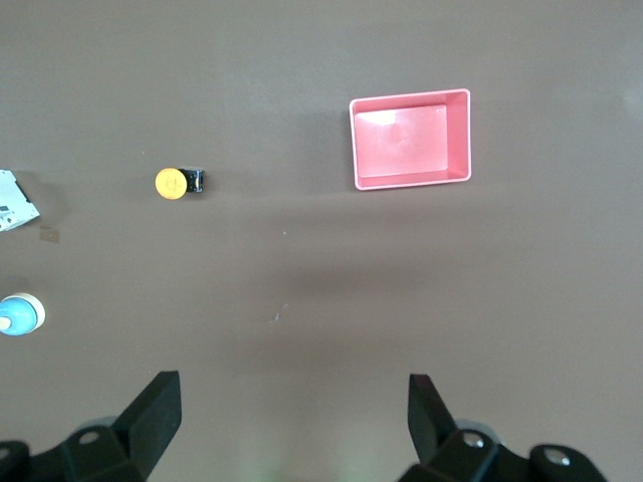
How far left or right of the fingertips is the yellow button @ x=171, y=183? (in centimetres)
Left: 17.5 cm
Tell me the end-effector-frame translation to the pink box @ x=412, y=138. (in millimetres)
Right: 136 mm, up: 160 mm, forward: 391 mm
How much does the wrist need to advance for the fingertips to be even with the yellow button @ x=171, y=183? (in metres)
0.329 m
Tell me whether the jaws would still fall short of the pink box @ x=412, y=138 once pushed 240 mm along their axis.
Yes
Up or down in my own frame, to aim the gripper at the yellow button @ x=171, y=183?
Up
